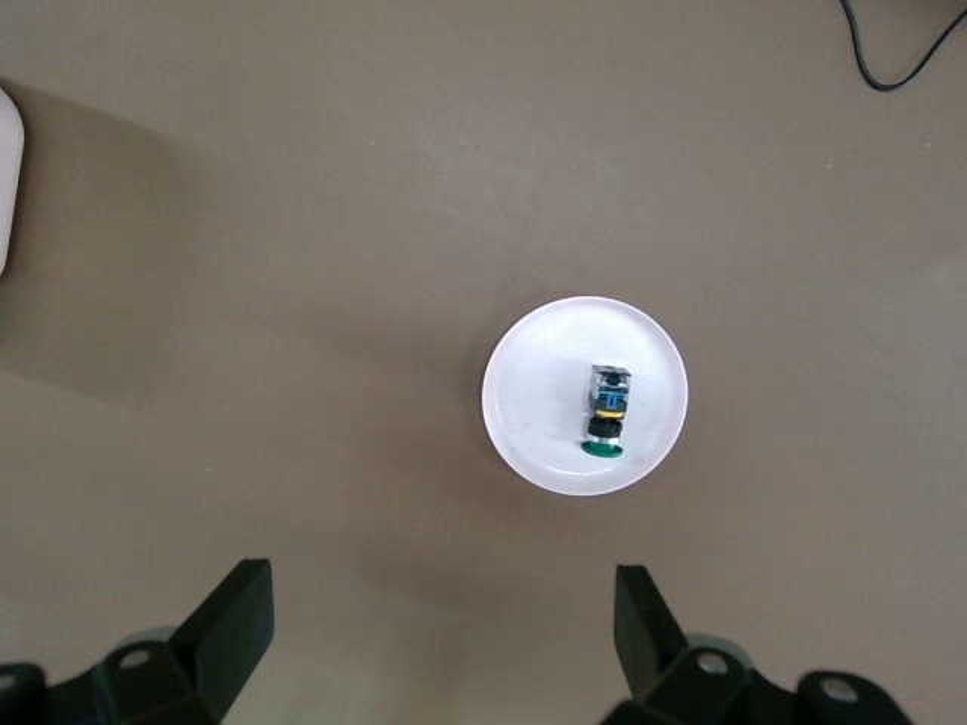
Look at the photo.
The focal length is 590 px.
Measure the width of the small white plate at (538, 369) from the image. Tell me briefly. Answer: The estimated width of the small white plate at (538, 369) is 7.4 in.
